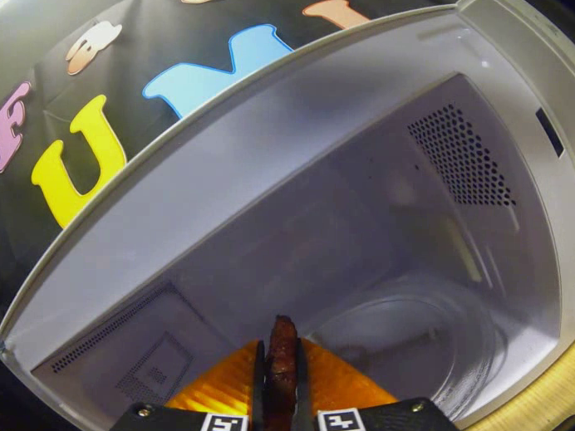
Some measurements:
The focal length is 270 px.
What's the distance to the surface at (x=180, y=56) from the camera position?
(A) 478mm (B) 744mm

A

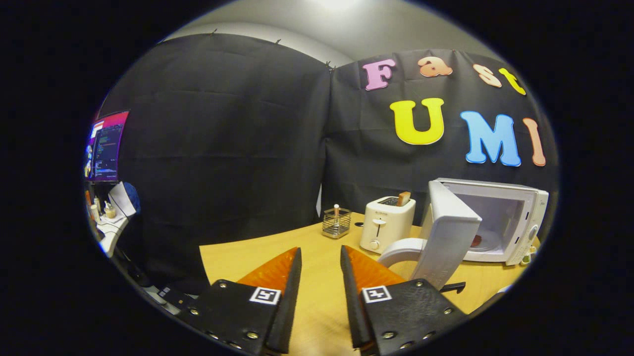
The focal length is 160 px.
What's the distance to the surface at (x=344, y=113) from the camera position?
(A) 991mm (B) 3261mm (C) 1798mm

A

